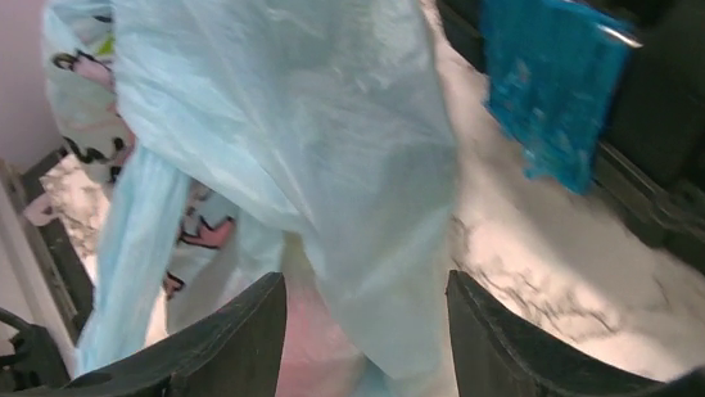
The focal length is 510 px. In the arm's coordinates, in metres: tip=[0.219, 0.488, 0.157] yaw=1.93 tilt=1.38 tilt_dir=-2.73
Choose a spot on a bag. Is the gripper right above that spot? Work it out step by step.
Bag: at (278, 84)
Spot straight below the gripper: (425, 355)
Gap right in the picture ≈ -0.039 m
Gap up in the picture ≈ 0.092 m
Picture right, in the arm's axes = (cos(yaw), sin(yaw)) = (cos(1.93), sin(1.93)) = (-0.352, 0.936)
Picture up, in the arm's axes = (-sin(yaw), cos(yaw)) = (-0.936, -0.352)
Move = gap right × picture right + gap up × picture up = -0.039 × (-0.352, 0.936) + 0.092 × (-0.936, -0.352) = (-0.072, -0.069) m
Target = tip + move = (0.219, 0.488) + (-0.072, -0.069) = (0.147, 0.419) m
Length of the move = √((-0.072)² + (-0.069)²) = 0.100 m
Lined up (within 0.02 m)? 0.100 ≥ 0.02, so no
